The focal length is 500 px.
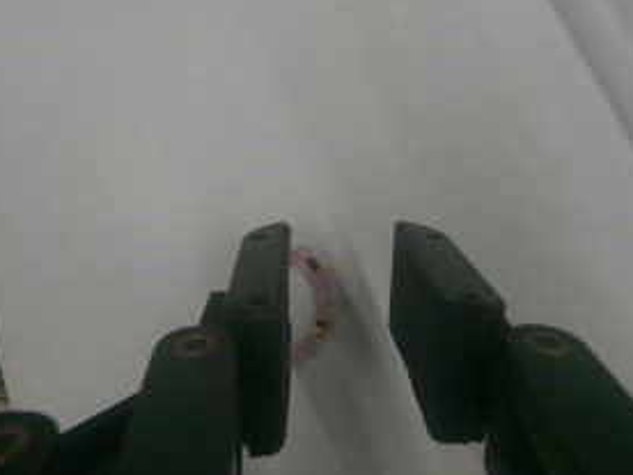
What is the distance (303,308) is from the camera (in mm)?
121

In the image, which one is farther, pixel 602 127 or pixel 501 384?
pixel 602 127

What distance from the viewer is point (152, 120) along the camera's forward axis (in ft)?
0.421

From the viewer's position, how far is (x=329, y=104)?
0.430ft

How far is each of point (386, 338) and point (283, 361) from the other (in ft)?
0.165

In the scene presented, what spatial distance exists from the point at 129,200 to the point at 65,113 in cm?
3.0

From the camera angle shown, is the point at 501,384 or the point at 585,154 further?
the point at 585,154

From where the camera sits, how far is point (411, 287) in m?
0.087

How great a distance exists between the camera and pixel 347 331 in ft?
0.395

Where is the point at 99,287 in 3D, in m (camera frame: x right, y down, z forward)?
(-0.053, 0.012, 0.120)

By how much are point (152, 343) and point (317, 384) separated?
0.041 metres

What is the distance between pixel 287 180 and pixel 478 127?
5.1cm

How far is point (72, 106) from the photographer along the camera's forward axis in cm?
12.8

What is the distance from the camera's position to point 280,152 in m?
0.128

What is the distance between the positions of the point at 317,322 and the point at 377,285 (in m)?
0.017

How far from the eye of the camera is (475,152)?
0.428ft

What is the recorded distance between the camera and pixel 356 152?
0.423ft

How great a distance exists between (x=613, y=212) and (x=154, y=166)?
11.7cm

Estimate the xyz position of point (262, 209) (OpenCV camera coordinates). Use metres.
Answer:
(-0.014, -0.007, 0.125)

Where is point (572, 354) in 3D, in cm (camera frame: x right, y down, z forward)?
(3.4, 1.6, 6.8)

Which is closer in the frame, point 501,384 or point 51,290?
point 501,384
